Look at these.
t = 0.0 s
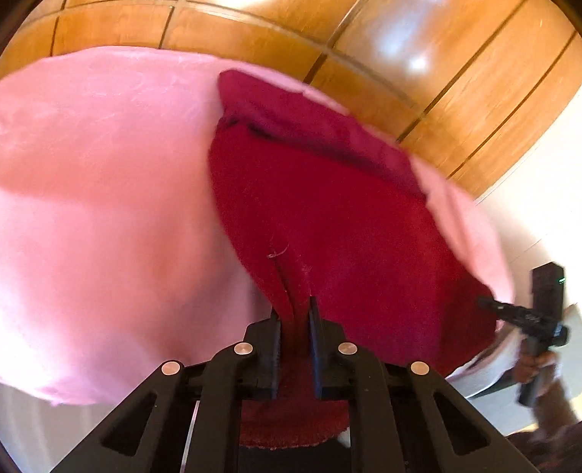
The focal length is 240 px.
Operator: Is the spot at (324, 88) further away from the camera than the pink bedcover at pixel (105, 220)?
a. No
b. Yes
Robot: b. Yes
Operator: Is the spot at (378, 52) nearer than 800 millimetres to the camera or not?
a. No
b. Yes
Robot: b. Yes
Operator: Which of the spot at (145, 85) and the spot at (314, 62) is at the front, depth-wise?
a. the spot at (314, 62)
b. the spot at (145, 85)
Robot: b. the spot at (145, 85)
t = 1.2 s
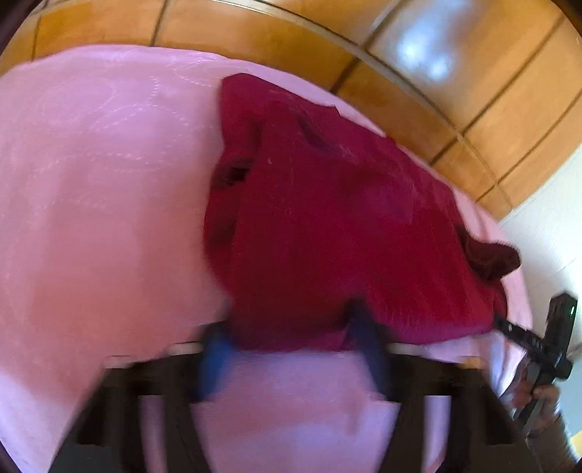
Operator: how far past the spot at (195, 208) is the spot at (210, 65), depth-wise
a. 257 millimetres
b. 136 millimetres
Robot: b. 136 millimetres
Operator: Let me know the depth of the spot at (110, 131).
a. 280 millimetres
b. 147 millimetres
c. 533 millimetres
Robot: b. 147 millimetres
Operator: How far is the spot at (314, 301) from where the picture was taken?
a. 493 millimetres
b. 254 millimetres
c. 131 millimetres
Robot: c. 131 millimetres
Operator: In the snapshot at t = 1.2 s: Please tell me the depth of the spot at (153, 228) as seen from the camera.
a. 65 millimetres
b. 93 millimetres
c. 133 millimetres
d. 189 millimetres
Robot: c. 133 millimetres
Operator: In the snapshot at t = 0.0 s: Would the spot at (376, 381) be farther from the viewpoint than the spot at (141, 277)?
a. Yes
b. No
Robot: b. No
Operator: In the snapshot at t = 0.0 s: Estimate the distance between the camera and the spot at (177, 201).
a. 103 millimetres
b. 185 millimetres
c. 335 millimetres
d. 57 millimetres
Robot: b. 185 millimetres
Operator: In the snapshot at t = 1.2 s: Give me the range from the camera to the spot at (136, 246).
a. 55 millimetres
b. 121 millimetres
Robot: b. 121 millimetres
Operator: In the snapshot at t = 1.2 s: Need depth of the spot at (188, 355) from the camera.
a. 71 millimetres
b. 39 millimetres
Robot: a. 71 millimetres
